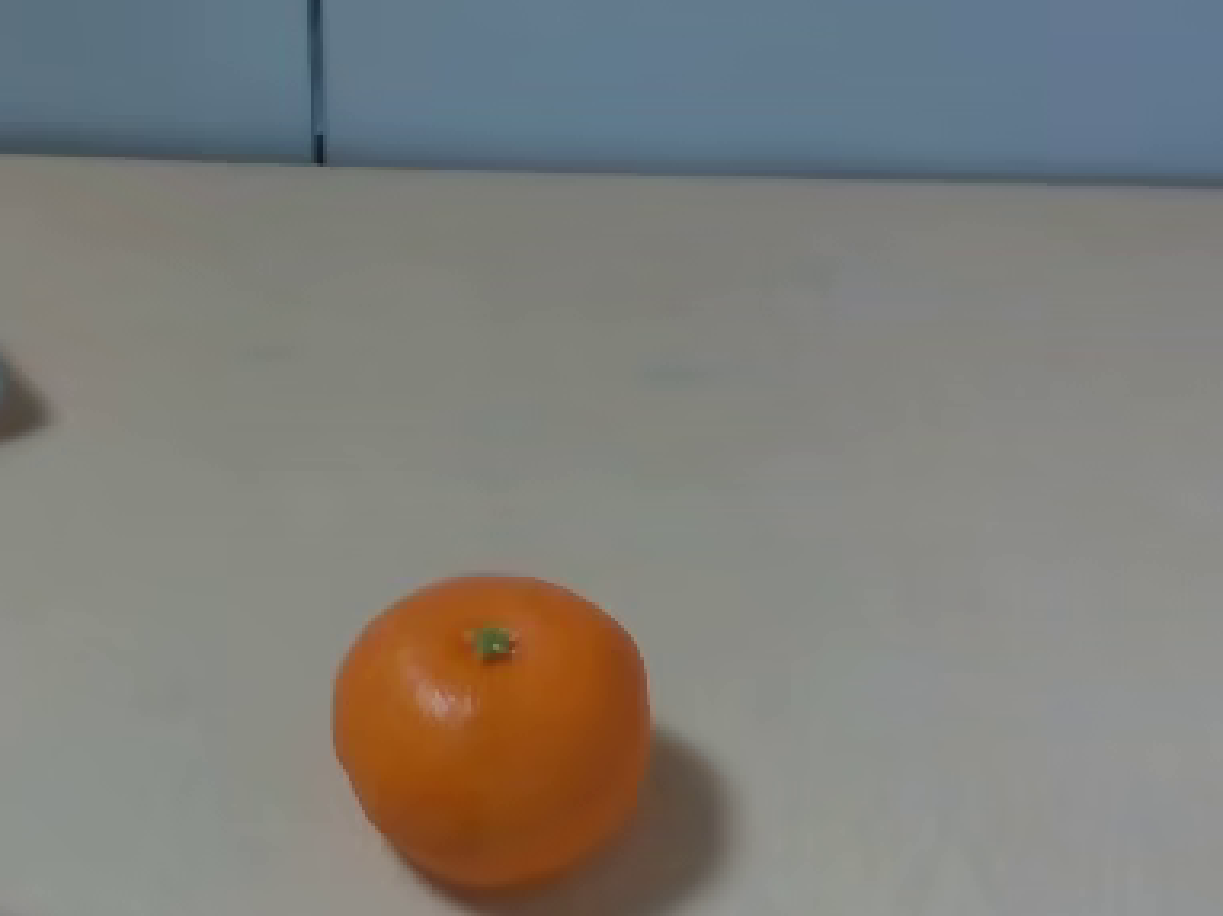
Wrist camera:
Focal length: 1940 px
Test: the fruit @ (491, 722) width greater than 0.03 m? Return a boolean.
true

Quick one: depth of the fruit @ (491, 722)? Round it. Reply in plain English.
The fruit @ (491, 722) has a depth from the camera of 0.39 m.

